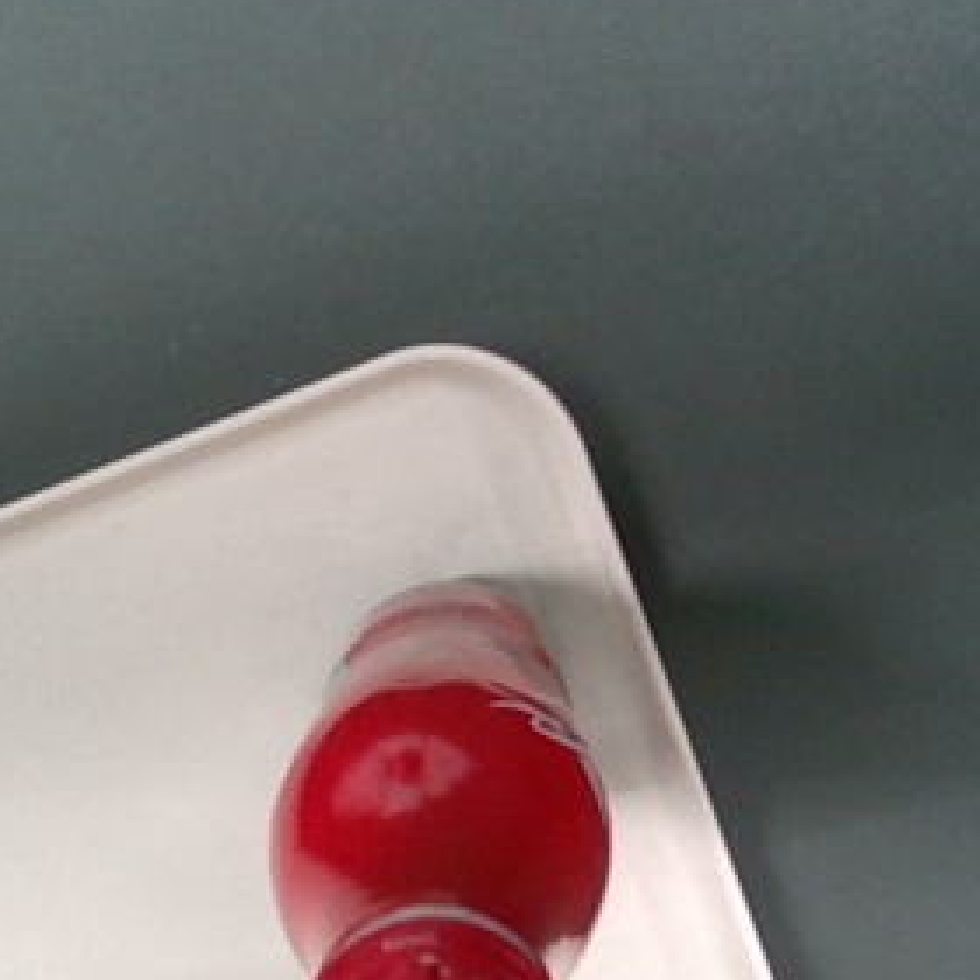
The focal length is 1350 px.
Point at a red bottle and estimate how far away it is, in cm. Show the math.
Pixel: (439, 817)
Edges: (281, 910), (596, 910)
Size in the image = 596 - 281 = 315 px
Actual size: about 4.1 cm
Depth = focal length * actual size / size in the image = 1350 * 4.1 / 315 = 17.6 cm
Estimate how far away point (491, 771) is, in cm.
17.3
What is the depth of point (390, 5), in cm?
29.8
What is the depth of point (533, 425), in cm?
30.3
